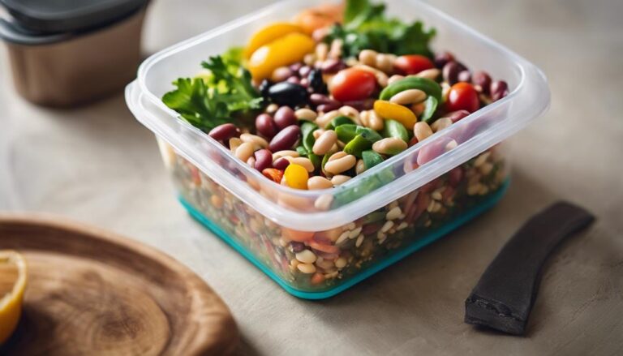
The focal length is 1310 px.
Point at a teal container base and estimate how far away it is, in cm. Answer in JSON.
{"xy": [368, 268], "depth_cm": 69.4}
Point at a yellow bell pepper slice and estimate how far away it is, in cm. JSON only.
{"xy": [279, 54], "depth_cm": 75.1}
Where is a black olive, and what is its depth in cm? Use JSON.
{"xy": [288, 94], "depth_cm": 71.8}
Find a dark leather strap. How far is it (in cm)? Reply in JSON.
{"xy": [522, 270], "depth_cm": 68.9}
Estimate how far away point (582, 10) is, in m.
0.91
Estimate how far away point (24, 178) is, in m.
0.77
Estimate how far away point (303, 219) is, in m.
0.64
